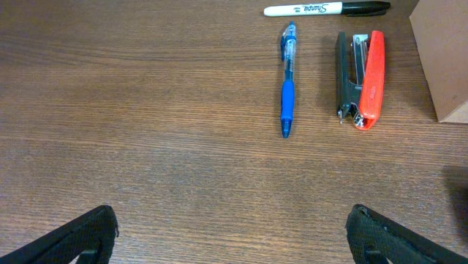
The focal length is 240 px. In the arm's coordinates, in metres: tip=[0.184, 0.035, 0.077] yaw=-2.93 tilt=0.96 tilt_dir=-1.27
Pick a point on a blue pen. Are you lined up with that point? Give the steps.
Blue pen: at (288, 39)
Spot straight below the gripper: (248, 237)
Offset right in the image ≈ 0.047 m
Offset up in the image ≈ 0.191 m
Image right, in the arm's axes = (cos(yaw), sin(yaw)) = (cos(-2.93), sin(-2.93)) = (-0.978, -0.210)
Image up, in the arm's axes = (-sin(yaw), cos(yaw)) = (0.210, -0.978)
Move = offset right * image right + offset up * image up = 0.047 * (-0.978, -0.210) + 0.191 * (0.210, -0.978) = (-0.006, -0.197) m
Goal = tip + move = (0.184, 0.035) + (-0.006, -0.197) = (0.178, -0.162) m
Distance to move = sqrt((-0.006)^2 + (-0.197)^2) = 0.197 m
Lined up (within 0.02 m)? 0.197 >= 0.02, so no
